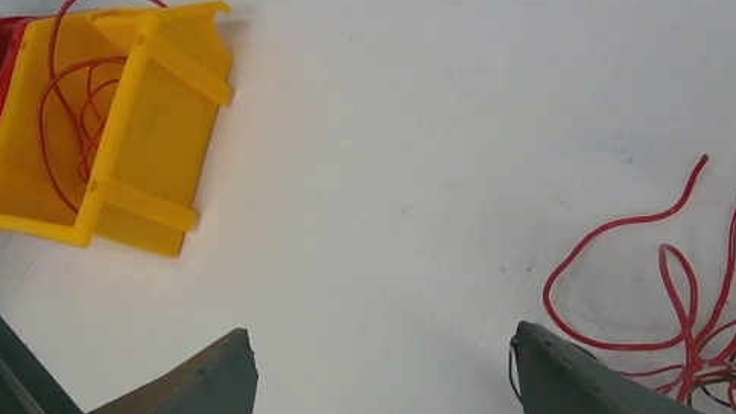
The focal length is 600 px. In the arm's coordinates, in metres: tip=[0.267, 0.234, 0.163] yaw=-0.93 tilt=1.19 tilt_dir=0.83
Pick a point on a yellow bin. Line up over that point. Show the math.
Yellow bin: pixel (164, 95)
Where the gripper would land: (525, 382)
Error right in the picture ≈ -0.194 m
Error up in the picture ≈ 0.172 m
Picture right, in the arm's axes = (cos(yaw), sin(yaw)) = (cos(-0.93), sin(-0.93)) = (0.598, -0.802)
Picture up, in the arm's axes = (-sin(yaw), cos(yaw)) = (0.802, 0.598)
Move = error right × picture right + error up × picture up = -0.194 × (0.598, -0.802) + 0.172 × (0.802, 0.598) = (0.022, 0.258) m
Target = tip + move = (0.267, 0.234) + (0.022, 0.258) = (0.289, 0.492) m
Distance to move = √(0.022² + 0.258²) = 0.259 m
Lined up to begin with (within 0.02 m)? 0.259 ≥ 0.02, so no
